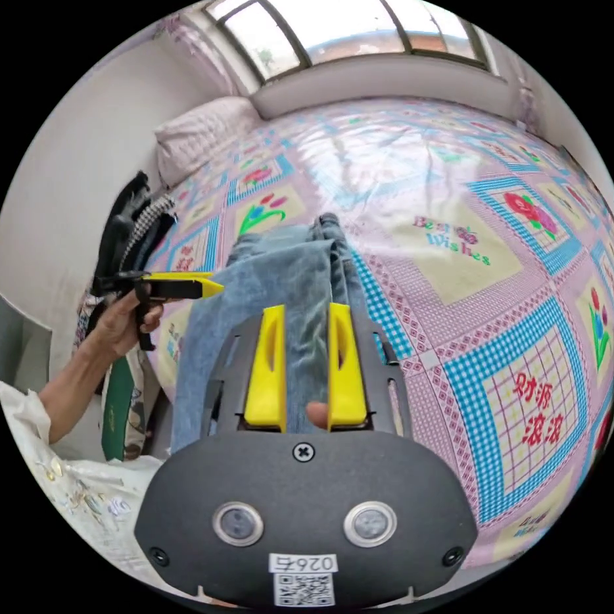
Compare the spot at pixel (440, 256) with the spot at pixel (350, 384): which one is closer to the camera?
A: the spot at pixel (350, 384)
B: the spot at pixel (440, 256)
A: the spot at pixel (350, 384)
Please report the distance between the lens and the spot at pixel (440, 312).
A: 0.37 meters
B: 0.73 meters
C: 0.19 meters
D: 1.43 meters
C: 0.19 meters
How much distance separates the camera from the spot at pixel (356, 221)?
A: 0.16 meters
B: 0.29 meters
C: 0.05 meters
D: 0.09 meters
B: 0.29 meters
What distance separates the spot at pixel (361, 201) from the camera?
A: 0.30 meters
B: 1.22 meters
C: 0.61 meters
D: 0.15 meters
A: 0.30 meters
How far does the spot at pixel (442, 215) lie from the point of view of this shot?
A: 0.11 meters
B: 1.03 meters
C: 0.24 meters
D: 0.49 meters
C: 0.24 meters
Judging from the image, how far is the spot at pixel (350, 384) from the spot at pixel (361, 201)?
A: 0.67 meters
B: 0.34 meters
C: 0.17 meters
B: 0.34 meters
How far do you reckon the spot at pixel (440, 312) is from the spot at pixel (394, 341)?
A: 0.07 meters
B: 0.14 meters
A: 0.07 meters
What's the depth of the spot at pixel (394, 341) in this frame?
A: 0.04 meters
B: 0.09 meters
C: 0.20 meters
C: 0.20 meters
